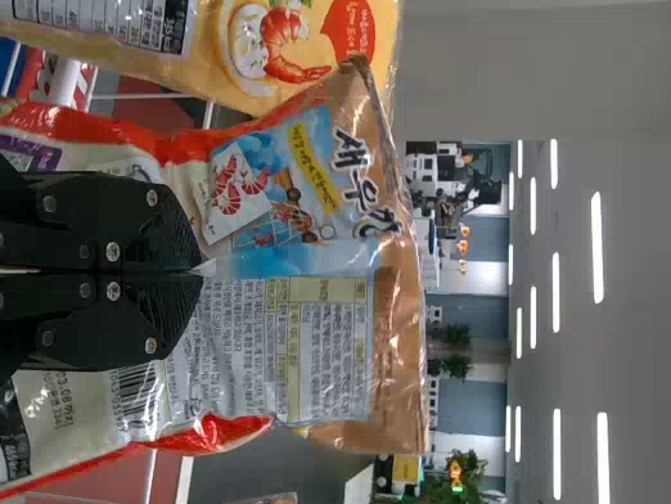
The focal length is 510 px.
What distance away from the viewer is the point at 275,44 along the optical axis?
0.250 meters

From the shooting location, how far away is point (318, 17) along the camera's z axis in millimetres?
255

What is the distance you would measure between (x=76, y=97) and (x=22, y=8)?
11.3cm

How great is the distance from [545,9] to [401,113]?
2.237 ft

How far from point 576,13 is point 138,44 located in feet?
5.708

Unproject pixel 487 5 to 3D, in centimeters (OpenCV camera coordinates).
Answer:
(49.5, -80.2, 163.3)

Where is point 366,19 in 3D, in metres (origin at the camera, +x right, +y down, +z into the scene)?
(0.017, -0.121, 0.266)

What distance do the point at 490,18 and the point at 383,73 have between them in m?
1.620

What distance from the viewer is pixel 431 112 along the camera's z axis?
206.5 cm

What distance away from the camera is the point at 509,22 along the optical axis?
5.431 ft

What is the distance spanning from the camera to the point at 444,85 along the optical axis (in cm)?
193.5

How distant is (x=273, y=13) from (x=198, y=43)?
38mm

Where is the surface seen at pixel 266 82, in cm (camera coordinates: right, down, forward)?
(-3.4, -8.3, 25.5)

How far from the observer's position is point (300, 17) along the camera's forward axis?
251 millimetres

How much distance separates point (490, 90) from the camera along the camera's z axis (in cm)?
190.8

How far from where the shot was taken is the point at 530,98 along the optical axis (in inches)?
75.04

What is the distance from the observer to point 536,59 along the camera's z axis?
1.751 metres

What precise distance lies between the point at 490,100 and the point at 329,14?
1.859 meters
